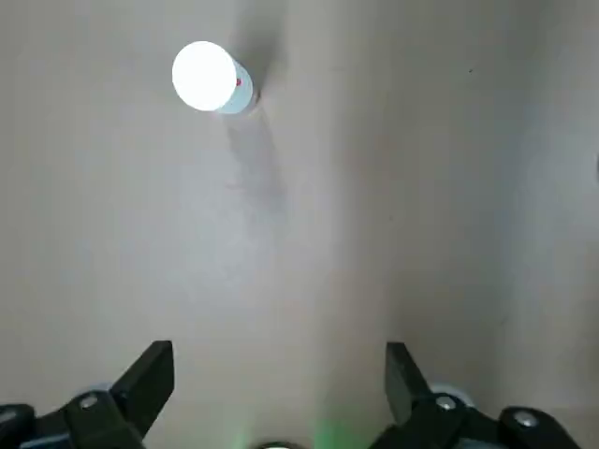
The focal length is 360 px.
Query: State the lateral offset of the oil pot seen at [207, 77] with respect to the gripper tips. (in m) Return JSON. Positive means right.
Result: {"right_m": -0.081}
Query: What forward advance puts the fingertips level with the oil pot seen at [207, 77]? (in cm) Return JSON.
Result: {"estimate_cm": 19.5}
